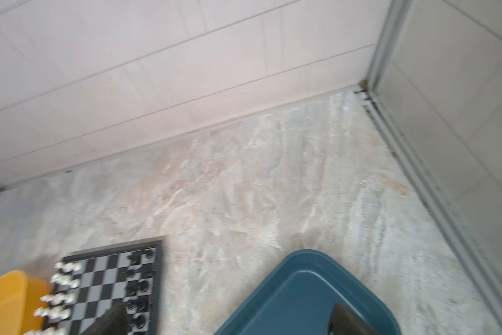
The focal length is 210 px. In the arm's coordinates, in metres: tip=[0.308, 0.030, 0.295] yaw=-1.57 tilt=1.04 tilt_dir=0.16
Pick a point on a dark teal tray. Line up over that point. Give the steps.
Dark teal tray: at (274, 333)
Spot straight below the gripper: (271, 330)
Gap right in the image: about 0.004 m
Gap up in the image: about -0.003 m
Image right, in the arm's axes = (cos(yaw), sin(yaw)) = (cos(-1.57), sin(-1.57)) = (0.001, -1.000)
Image up, in the arm's axes = (-sin(yaw), cos(yaw)) = (1.000, 0.001)
Move = gap right * image right + gap up * image up = 0.004 * (0.001, -1.000) + (-0.003) * (1.000, 0.001) = (-0.003, -0.004) m
New position = tip + move = (0.308, 0.030) + (-0.003, -0.004) = (0.305, 0.026) m
Length of the move = sqrt((-0.003)^2 + (-0.004)^2) = 0.005 m
Lined up before the move (within 0.02 m)? 0.005 < 0.02, so yes
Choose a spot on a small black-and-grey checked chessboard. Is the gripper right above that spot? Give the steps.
Small black-and-grey checked chessboard: at (101, 292)
Spot straight below the gripper: (271, 330)
Gap right in the image: about -0.321 m
Gap up in the image: about 0.063 m
Image right, in the arm's axes = (cos(yaw), sin(yaw)) = (cos(-1.57), sin(-1.57)) = (0.001, -1.000)
Image up, in the arm's axes = (-sin(yaw), cos(yaw)) = (1.000, 0.001)
Move = gap right * image right + gap up * image up = -0.321 * (0.001, -1.000) + 0.063 * (1.000, 0.001) = (0.063, 0.321) m
New position = tip + move = (0.308, 0.030) + (0.063, 0.321) = (0.371, 0.351) m
Length of the move = sqrt(0.063^2 + 0.321^2) = 0.327 m
Lined up (within 0.02 m)? 0.327 >= 0.02, so no
